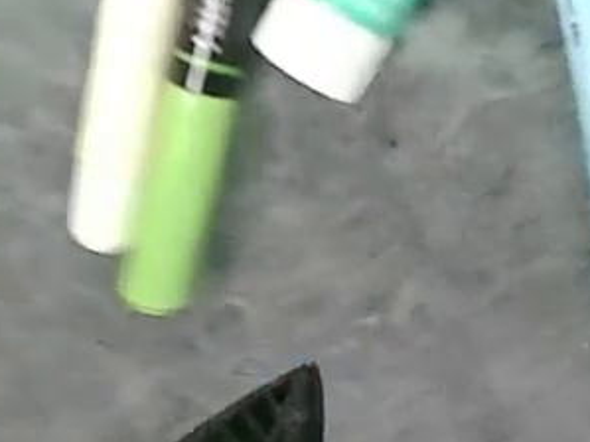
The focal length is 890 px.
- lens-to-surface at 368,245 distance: 172 millimetres.
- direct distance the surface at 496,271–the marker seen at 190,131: 66 millimetres.
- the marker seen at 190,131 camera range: 154 millimetres.
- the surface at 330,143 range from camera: 165 millimetres.
